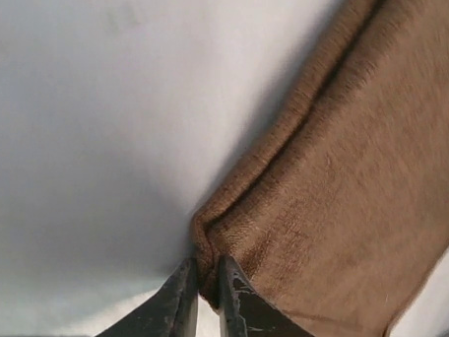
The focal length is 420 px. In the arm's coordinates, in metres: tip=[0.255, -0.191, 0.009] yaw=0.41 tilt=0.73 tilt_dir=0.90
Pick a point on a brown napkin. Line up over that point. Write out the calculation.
Brown napkin: pixel (425, 101)
Going straight down, the gripper lands at: (201, 261)
Error right in the picture ≈ 0.126 m
Error up in the picture ≈ 0.034 m
Picture right, in the arm's axes = (cos(yaw), sin(yaw)) = (cos(0.41), sin(0.41)) = (0.917, 0.399)
Picture up, in the arm's axes = (-sin(yaw), cos(yaw)) = (-0.399, 0.917)
Move = error right · picture right + error up · picture up = 0.126 · (0.917, 0.399) + 0.034 · (-0.399, 0.917) = (0.102, 0.081) m
Goal = tip + move = (0.255, -0.191) + (0.102, 0.081) = (0.357, -0.110) m
Distance to move = √(0.102² + 0.081²) = 0.130 m
Lined up to begin with (within 0.02 m)? 0.130 ≥ 0.02, so no
